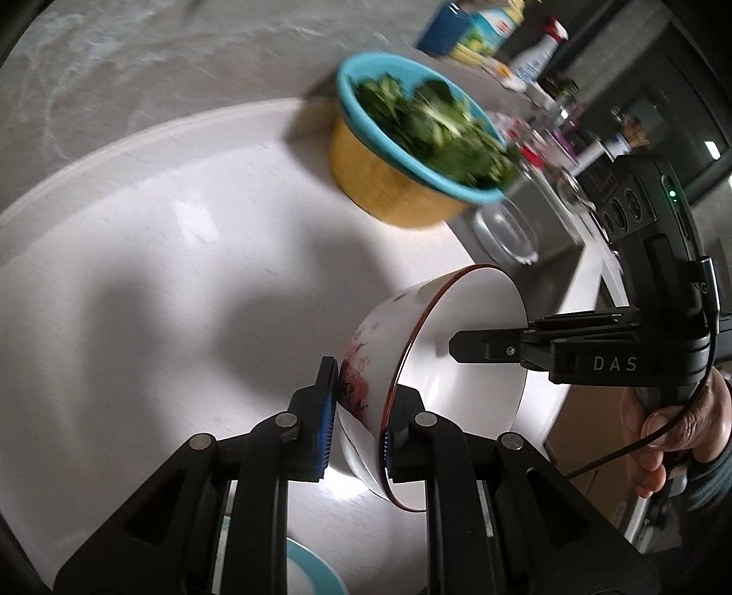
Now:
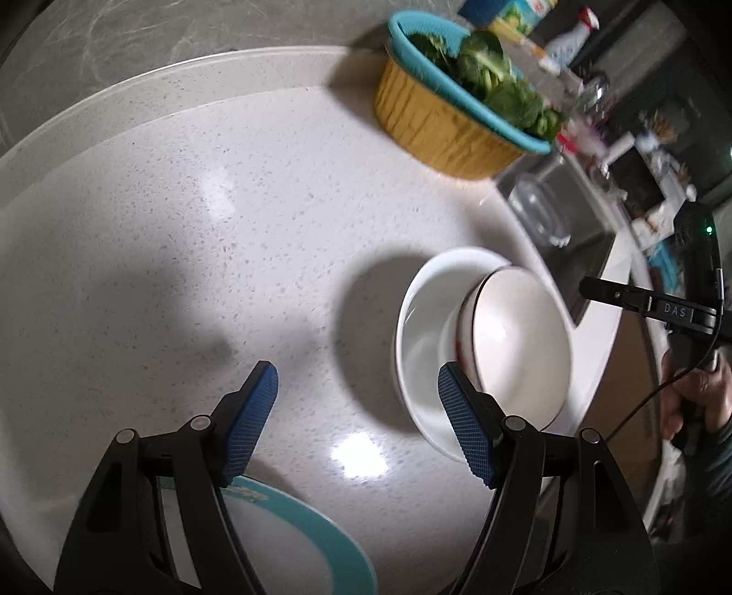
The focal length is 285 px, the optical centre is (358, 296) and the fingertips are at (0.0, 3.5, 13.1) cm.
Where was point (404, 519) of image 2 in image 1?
[371, 541]
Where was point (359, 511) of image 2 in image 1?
[329, 535]
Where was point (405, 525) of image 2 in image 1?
[373, 545]
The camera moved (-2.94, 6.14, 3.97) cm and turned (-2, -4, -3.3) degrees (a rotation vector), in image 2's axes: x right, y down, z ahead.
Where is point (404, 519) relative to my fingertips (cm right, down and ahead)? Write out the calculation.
Match in image 1: (371, 541)
Lens distortion: too large to triangulate
Depth by eye ≈ 20.8 cm
Right of the camera ≈ 4.4 cm
Down from the camera ≈ 21.4 cm
From the fingertips = (right, down, depth) - fingertips = (4.4, 21.4, 20.8) - (0.0, 3.5, 13.1) = (4.4, 17.9, 7.7) cm
Between the fingers? no
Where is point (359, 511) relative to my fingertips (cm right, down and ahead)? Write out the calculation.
Match in image 1: (329, 535)
Lens distortion: too large to triangulate
Depth by eye ≈ 20.0 cm
Right of the camera ≈ 0.1 cm
Down from the camera ≈ 19.1 cm
From the fingertips = (right, down, depth) - fingertips = (0.1, 19.1, 20.0) - (0.0, 3.5, 13.1) = (0.1, 15.6, 6.9) cm
Between the fingers? no
